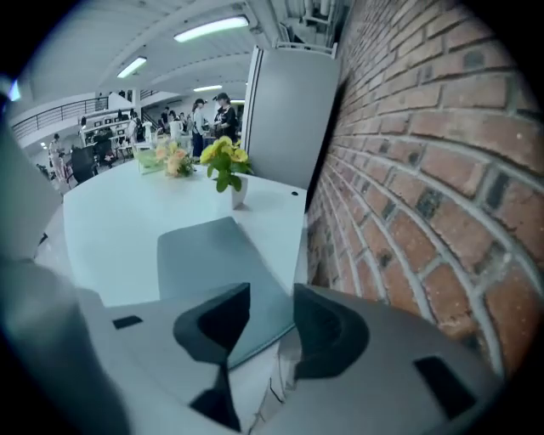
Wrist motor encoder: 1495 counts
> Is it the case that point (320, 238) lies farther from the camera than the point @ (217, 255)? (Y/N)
Y.
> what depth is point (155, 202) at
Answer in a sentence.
The depth of point (155, 202) is 28.2cm.
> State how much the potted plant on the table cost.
I can't tell what the plant cost from a photo.
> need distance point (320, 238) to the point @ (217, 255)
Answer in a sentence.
Taking depth into account, point (320, 238) and the point @ (217, 255) are 50.6cm apart.
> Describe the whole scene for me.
A white table stands beside a brick wall, with flowers and a flat grey item on it, and dark gripper fingers reach in from the bottom. Behind it is a large indoor space with people, a railing and bright ceiling lights.
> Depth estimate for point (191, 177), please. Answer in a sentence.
The z-distance from the camera to point (191, 177) is 43.7cm.
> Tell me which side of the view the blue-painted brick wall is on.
The brick wall on the right isn't painted blue; it's reddish-brown with pale mortar.
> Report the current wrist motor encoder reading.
The wrist motor encoder reads 1495 counts.
